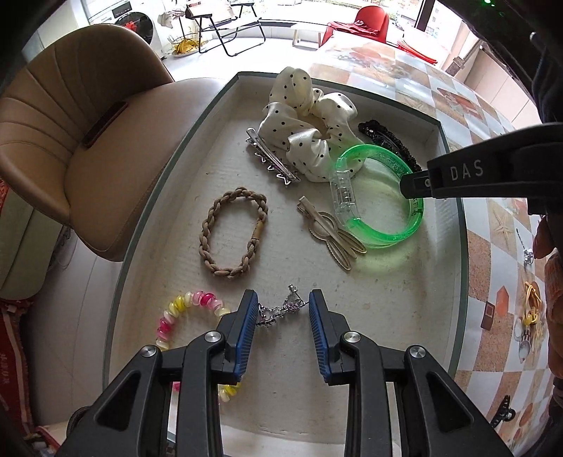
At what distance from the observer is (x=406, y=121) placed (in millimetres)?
166

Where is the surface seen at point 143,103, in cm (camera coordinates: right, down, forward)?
(-36.3, -35.3, 38.7)

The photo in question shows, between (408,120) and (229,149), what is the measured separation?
6.80 inches

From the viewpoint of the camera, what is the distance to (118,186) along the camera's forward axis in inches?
11.95

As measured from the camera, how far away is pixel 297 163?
0.479 feet

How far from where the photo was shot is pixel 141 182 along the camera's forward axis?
0.307 metres

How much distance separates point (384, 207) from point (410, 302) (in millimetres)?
73

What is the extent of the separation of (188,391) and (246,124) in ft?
0.649

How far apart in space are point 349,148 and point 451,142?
0.173 metres

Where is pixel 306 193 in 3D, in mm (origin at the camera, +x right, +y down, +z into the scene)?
(16, -34, 153)

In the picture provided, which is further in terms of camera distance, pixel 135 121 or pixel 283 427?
pixel 135 121

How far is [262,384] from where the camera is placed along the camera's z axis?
11.3cm

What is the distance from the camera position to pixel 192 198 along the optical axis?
0.152 m

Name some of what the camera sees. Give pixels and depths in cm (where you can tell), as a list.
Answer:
- shallow grey tray (151,211): 11.9 cm
- pink-yellow bead bracelet (183,313)
- brown chair (70,147)
- bangle (378,236)
- polka-dot scrunchie (306,123): 15.0 cm
- silver clip (271,160): 15.4 cm

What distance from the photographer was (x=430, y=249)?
14.3 cm

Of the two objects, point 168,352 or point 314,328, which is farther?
point 314,328

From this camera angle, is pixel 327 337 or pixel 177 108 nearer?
pixel 327 337

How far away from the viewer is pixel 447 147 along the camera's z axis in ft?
0.465
